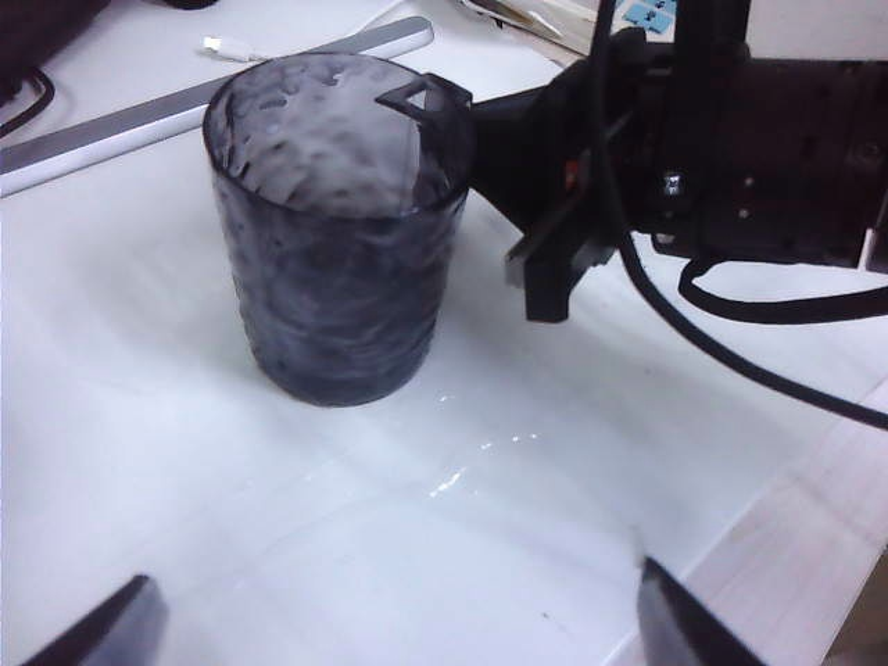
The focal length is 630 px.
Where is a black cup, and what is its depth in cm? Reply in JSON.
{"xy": [340, 153], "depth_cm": 21.8}
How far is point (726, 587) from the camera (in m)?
0.23
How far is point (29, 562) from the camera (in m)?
0.19
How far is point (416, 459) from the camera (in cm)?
23.1
